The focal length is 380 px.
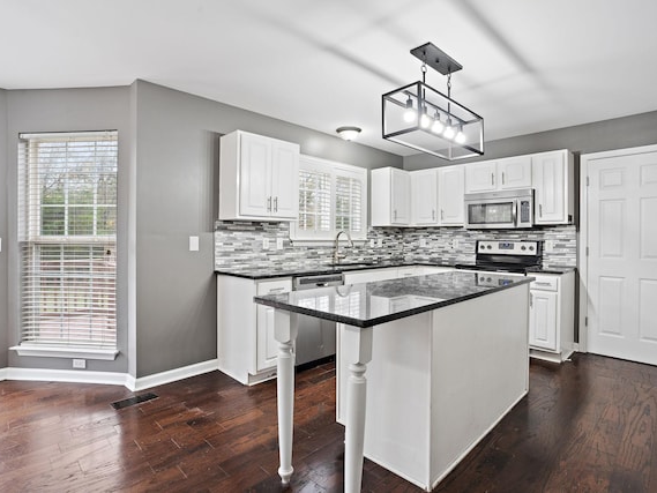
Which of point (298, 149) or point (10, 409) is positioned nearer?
point (10, 409)

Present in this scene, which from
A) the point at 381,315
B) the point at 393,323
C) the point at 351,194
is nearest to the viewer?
the point at 381,315

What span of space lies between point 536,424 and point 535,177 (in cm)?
268

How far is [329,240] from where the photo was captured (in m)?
4.62

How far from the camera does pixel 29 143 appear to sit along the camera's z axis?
10.9ft

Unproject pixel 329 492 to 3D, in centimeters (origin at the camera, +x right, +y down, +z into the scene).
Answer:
(1, 116, 181)

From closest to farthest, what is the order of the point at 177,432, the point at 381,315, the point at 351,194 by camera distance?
the point at 381,315
the point at 177,432
the point at 351,194

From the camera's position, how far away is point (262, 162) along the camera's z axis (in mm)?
3528

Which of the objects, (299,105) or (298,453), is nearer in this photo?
(298,453)

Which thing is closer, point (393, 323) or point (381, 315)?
point (381, 315)

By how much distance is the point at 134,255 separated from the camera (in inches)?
121

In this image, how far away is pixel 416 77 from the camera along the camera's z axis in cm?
301

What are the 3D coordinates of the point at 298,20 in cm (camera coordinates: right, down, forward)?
(-17, -133, 225)

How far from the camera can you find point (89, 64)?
2.82 m

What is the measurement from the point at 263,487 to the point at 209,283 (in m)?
2.01

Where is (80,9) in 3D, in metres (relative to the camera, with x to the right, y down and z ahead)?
(-1.38, -1.32, 2.17)

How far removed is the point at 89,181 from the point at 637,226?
5090 mm

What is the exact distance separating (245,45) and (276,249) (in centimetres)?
202

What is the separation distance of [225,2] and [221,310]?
2427 millimetres

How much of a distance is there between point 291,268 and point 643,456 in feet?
9.91

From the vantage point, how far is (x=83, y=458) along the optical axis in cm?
210

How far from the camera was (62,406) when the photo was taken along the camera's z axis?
274 centimetres

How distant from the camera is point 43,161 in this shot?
3.31m
